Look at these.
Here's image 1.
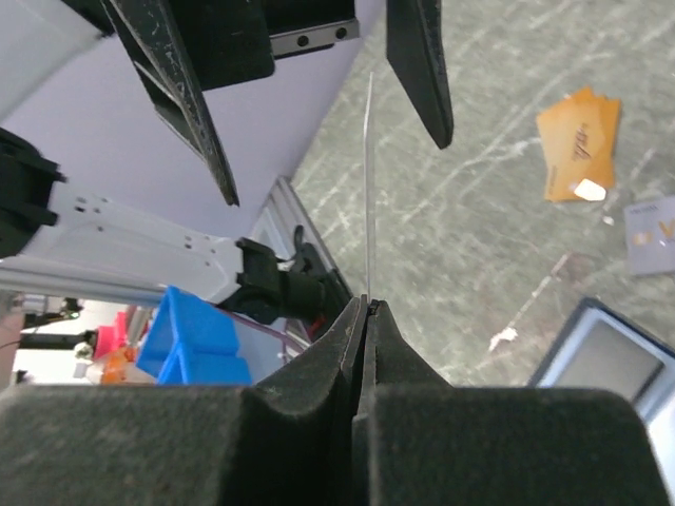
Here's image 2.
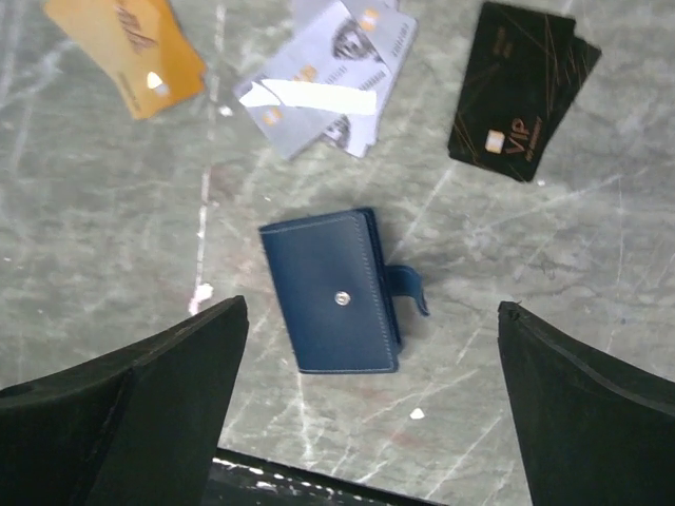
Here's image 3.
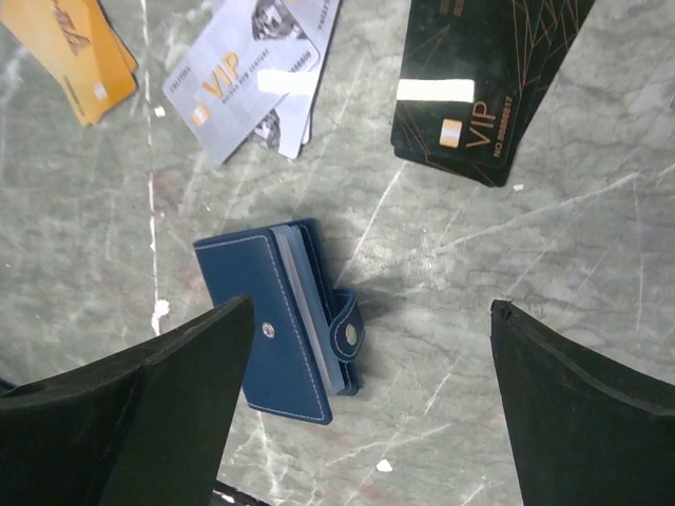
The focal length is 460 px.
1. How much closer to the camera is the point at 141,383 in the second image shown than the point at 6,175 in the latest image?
26.0 centimetres
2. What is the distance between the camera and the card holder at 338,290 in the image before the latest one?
28.2 centimetres
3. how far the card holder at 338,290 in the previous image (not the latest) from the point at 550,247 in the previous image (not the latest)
13.6 centimetres
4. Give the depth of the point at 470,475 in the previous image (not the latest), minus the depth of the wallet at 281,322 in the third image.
10.0 centimetres
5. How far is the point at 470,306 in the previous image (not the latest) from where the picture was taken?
29.7 centimetres
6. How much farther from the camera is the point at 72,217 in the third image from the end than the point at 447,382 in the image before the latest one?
11.1 centimetres
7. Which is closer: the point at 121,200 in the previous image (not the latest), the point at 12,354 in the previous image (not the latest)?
the point at 121,200 in the previous image (not the latest)
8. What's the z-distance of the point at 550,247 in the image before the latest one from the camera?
27.6 centimetres
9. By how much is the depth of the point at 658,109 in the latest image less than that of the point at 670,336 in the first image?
12.3 centimetres
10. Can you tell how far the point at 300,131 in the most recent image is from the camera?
23.3 centimetres
